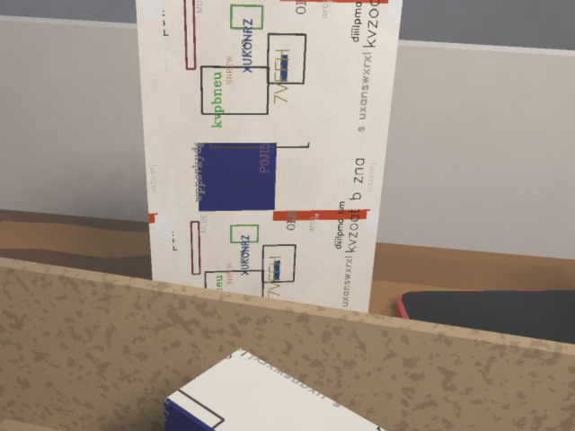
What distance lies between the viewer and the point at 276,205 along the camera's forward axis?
23.9 cm

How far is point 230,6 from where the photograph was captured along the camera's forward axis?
0.207 meters

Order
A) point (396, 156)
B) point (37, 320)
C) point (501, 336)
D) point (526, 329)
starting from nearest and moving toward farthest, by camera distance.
point (501, 336) → point (37, 320) → point (526, 329) → point (396, 156)

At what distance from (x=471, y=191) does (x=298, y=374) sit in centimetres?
33.0

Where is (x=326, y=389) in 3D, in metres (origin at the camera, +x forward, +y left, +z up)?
(0.222, -0.013, -0.058)

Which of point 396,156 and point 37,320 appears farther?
point 396,156

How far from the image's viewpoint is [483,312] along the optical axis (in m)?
0.334

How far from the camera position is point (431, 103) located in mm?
487

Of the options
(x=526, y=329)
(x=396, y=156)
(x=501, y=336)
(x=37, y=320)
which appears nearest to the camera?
(x=501, y=336)

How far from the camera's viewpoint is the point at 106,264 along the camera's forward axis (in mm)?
379

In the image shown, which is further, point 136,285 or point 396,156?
point 396,156

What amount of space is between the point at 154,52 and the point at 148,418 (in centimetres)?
13.3

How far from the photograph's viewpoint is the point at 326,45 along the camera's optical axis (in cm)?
21.6

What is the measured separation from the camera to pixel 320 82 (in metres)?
0.221

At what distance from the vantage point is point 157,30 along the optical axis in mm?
207

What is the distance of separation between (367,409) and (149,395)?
7.9 centimetres

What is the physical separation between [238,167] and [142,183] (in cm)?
32.9

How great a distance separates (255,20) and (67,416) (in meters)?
0.164

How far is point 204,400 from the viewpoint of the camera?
16.6cm

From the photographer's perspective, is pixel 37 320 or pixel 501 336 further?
pixel 37 320

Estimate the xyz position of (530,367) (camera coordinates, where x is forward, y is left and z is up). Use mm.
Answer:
(202, -74, -47)

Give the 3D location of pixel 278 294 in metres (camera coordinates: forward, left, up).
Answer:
(0.256, 0.003, -0.031)
